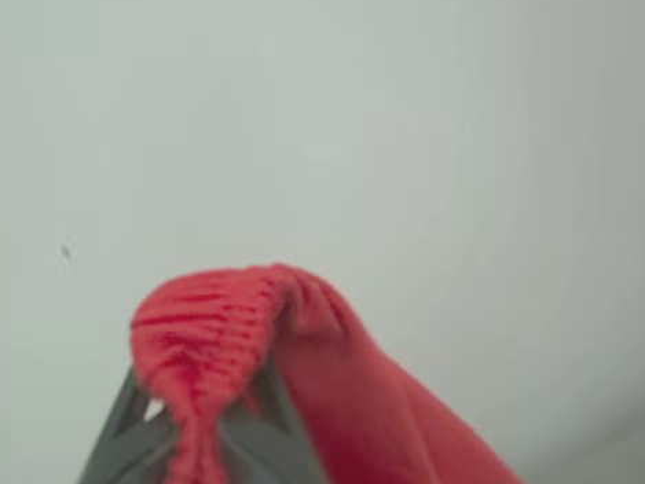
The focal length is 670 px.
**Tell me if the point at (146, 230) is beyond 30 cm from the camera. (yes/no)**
Yes.

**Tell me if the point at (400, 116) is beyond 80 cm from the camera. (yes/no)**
No.

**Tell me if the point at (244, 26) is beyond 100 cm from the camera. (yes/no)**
No.

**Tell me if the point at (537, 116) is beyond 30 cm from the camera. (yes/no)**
Yes.

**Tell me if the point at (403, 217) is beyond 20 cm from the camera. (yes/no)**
Yes.

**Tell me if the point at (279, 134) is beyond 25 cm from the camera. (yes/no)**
Yes.

